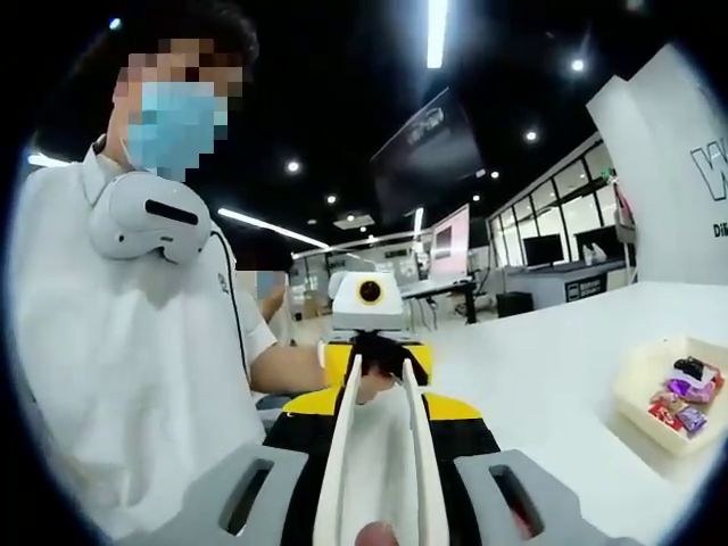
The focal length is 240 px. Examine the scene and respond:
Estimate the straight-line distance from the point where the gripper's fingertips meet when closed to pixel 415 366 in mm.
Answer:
40

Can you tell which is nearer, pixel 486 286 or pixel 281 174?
pixel 281 174

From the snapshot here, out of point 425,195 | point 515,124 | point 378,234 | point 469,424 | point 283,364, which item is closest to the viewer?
point 469,424

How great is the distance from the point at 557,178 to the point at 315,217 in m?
5.08

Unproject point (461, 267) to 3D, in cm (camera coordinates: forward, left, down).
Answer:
(76.5, -27.5, -5.5)

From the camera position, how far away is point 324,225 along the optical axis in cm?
546.4

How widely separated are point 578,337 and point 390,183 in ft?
3.03

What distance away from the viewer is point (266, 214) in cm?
426.1

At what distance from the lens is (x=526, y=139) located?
283.8 centimetres

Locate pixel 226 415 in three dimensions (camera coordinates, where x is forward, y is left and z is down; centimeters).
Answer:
(20.1, 17.0, 14.7)

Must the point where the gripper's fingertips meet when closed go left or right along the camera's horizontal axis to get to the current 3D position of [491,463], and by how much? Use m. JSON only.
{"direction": "right", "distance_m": 0.021}

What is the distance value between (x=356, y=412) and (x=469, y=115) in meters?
0.83

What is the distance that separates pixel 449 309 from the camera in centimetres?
418.3

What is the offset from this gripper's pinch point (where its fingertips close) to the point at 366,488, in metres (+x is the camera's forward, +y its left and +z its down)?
(0.020, 0.021, 0.116)

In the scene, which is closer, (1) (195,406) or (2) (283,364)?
(1) (195,406)

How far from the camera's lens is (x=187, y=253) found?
0.21 m

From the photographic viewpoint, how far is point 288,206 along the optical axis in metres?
4.18

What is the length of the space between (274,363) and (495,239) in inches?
250.30

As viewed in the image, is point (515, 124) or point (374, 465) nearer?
point (374, 465)

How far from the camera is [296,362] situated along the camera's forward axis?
1.142 feet

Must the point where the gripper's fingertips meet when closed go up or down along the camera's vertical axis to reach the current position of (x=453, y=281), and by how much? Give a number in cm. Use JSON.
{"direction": "up", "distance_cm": 6.4}

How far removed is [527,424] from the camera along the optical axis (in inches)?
7.17

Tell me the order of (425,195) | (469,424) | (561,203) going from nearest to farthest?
(469,424) → (425,195) → (561,203)

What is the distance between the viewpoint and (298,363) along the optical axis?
0.35 meters

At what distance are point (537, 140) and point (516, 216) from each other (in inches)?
97.06

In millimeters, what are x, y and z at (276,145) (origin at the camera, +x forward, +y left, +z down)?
(2483, 1283, -1768)

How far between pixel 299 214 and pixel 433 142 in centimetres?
438.8
